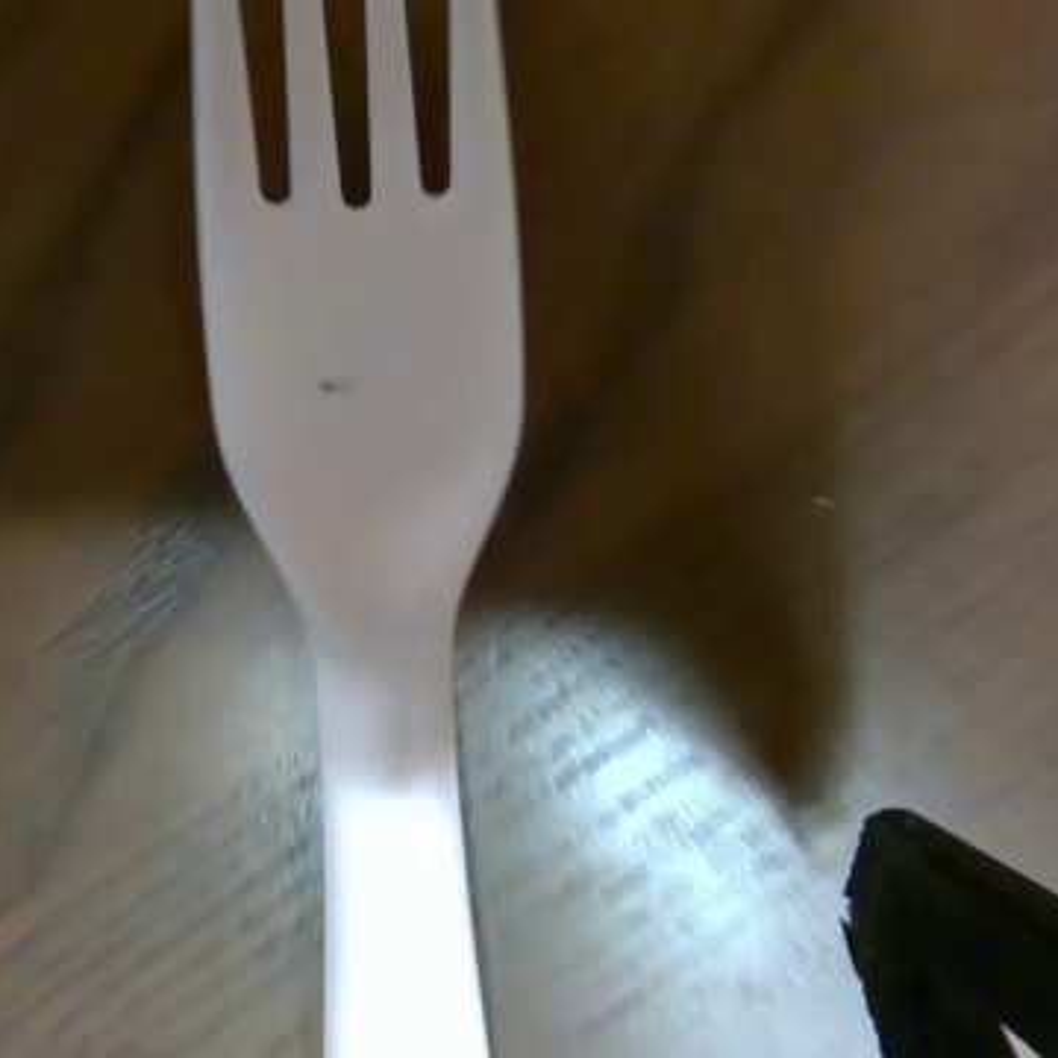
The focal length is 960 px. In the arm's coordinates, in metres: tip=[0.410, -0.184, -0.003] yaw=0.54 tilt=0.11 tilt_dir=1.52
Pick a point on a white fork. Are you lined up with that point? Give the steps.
White fork: pixel (362, 298)
Where the gripper would land: (398, 845)
Offset right in the image ~ -0.003 m
Offset up in the image ~ 0.055 m
Image right, in the arm's axes = (cos(yaw), sin(yaw)) = (cos(0.54), sin(0.54)) = (0.858, 0.514)
Image up, in the arm's axes = (-sin(yaw), cos(yaw)) = (-0.514, 0.858)
Move = offset right * image right + offset up * image up = -0.003 * (0.858, 0.514) + 0.055 * (-0.514, 0.858) = (-0.031, 0.046) m
Goal = tip + move = (0.410, -0.184) + (-0.031, 0.046) = (0.379, -0.138) m
Length of the move = sqrt((-0.031)**2 + 0.046**2) = 0.055 m
Lined up (within 0.02 m)? 0.055 >= 0.02, so no
